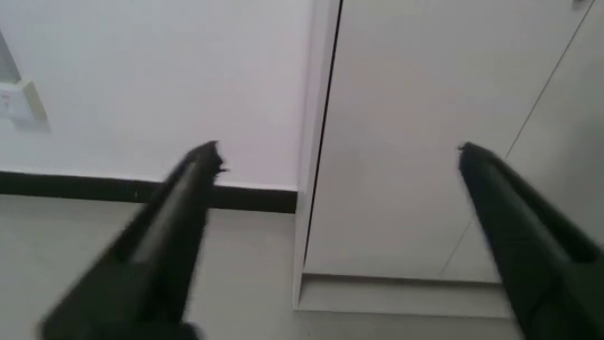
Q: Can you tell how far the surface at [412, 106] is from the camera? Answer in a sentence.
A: In this image, the depth of the surface at [412, 106] is roughly 393 millimeters.
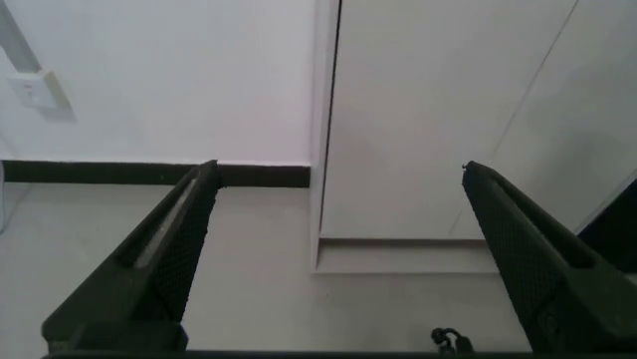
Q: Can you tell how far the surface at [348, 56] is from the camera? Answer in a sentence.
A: In this image, the depth of the surface at [348, 56] is roughly 339 millimeters.
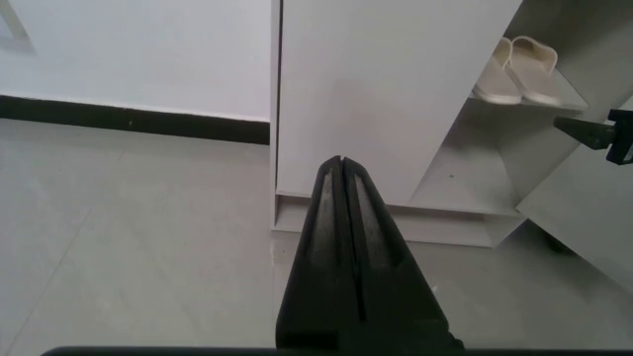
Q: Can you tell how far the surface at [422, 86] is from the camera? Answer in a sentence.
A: In this image, the depth of the surface at [422, 86] is roughly 383 millimeters.
